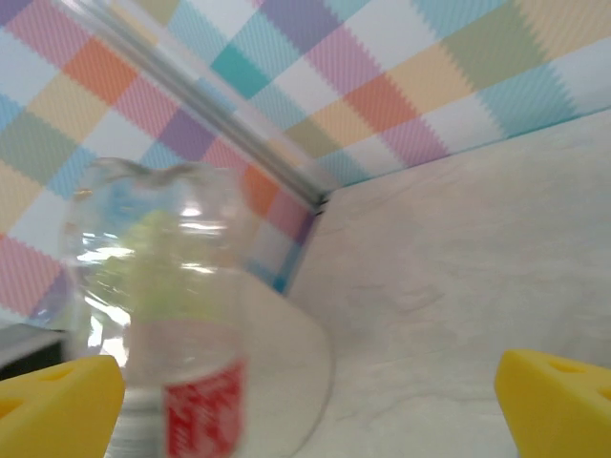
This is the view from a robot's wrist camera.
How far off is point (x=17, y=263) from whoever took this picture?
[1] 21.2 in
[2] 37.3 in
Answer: [1] 21.2 in
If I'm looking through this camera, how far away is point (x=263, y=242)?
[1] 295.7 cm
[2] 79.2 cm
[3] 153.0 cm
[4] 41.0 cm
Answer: [2] 79.2 cm
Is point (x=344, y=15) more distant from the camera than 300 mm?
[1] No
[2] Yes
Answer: [2] Yes
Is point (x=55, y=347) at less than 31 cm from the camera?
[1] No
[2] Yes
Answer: [2] Yes
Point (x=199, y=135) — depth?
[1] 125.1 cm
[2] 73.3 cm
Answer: [2] 73.3 cm
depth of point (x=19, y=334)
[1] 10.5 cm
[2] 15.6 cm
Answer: [2] 15.6 cm
